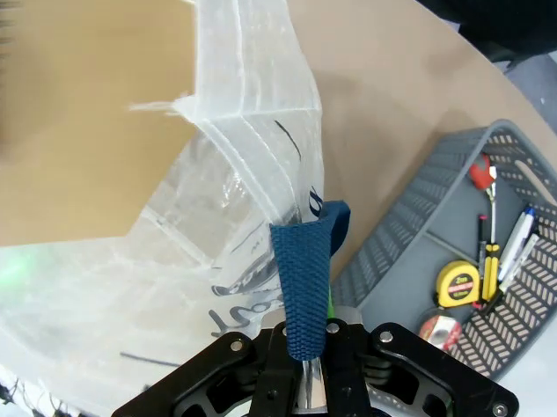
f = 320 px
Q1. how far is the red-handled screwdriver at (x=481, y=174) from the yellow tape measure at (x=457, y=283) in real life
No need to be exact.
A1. about 14cm

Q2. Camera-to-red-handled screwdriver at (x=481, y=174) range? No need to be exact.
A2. about 32cm

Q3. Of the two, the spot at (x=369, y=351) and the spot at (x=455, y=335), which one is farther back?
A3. the spot at (x=455, y=335)

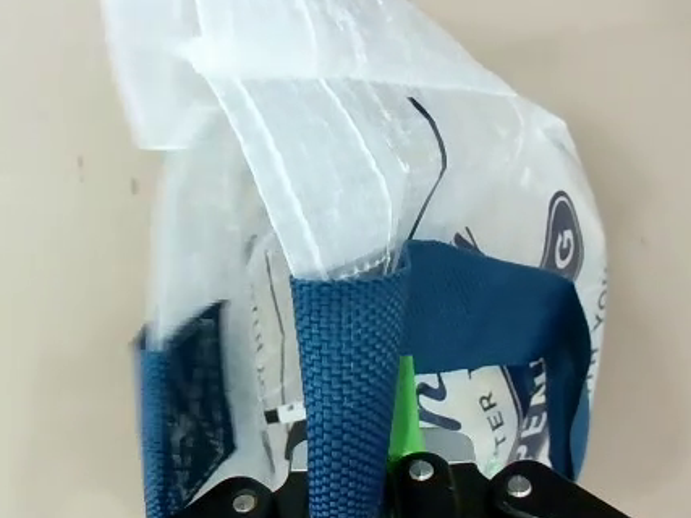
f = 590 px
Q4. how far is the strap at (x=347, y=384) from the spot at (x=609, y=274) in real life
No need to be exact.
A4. about 29cm

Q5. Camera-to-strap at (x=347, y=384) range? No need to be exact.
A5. about 9cm

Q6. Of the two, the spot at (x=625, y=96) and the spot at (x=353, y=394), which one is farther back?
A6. the spot at (x=625, y=96)

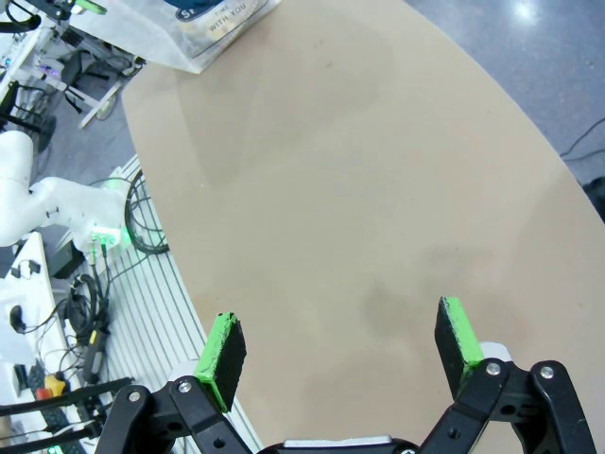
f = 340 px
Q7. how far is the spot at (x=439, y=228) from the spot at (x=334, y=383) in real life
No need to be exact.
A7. about 19cm

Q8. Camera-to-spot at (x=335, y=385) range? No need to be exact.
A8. about 34cm

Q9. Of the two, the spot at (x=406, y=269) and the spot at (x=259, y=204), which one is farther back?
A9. the spot at (x=259, y=204)

